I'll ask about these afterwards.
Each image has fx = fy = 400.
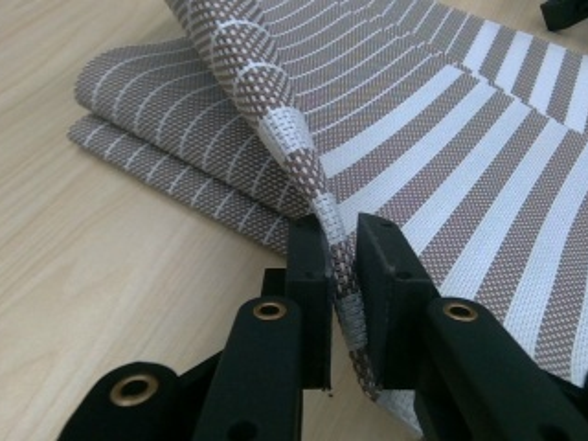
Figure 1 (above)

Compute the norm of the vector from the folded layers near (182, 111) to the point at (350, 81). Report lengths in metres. The direct distance between the folded layers near (182, 111) and the point at (350, 81) works out to 0.094 metres.
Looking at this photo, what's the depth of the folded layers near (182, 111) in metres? Relative to the camera, the folded layers near (182, 111) sit at a depth of 0.181 metres.
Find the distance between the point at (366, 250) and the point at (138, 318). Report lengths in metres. The Euclidean distance from the point at (366, 250) to the point at (138, 318) measures 0.109 metres.
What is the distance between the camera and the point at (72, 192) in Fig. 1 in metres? The point at (72, 192) in Fig. 1 appears at a camera distance of 0.192 metres.
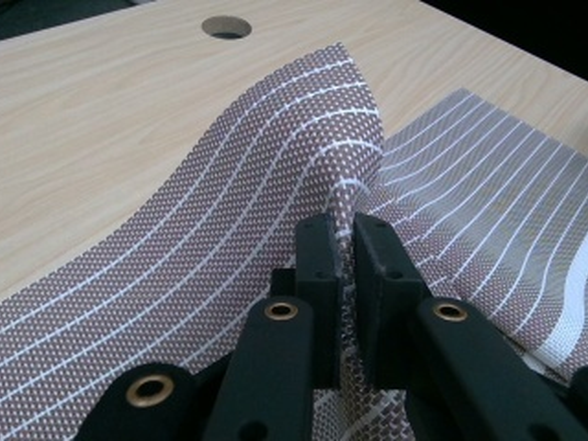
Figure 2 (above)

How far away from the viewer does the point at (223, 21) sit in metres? Measured from the camera, the point at (223, 21) is 0.421 metres away.
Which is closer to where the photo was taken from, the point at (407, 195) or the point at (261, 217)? Measured from the camera, the closer of the point at (407, 195) and the point at (261, 217) is the point at (261, 217).
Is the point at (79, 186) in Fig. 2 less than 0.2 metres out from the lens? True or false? False
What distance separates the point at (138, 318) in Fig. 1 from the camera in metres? The z-distance from the camera to the point at (138, 318) in Fig. 1 is 0.162 metres.
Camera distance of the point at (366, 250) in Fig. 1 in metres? The range from the camera to the point at (366, 250) in Fig. 1 is 0.095 metres.
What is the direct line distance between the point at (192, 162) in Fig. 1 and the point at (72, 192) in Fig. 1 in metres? The point at (192, 162) in Fig. 1 and the point at (72, 192) in Fig. 1 sit about 0.062 metres from each other.
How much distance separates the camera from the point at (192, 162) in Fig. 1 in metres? The estimated depth of the point at (192, 162) in Fig. 1 from the camera is 0.182 metres.
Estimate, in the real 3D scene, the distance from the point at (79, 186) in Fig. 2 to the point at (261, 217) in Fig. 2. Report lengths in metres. The 3D distance between the point at (79, 186) in Fig. 2 and the point at (261, 217) in Fig. 2 comes to 0.153 metres.
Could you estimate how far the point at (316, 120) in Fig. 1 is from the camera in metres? The image puts the point at (316, 120) in Fig. 1 at a depth of 0.195 metres.
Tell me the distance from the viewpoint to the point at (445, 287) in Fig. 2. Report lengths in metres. The point at (445, 287) in Fig. 2 lies at roughly 0.217 metres from the camera.
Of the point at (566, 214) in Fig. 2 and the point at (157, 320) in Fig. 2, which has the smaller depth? For the point at (566, 214) in Fig. 2 versus the point at (157, 320) in Fig. 2, closer to the camera is the point at (157, 320) in Fig. 2.
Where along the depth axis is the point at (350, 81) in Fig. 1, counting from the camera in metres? The point at (350, 81) in Fig. 1 lies at roughly 0.219 metres from the camera.
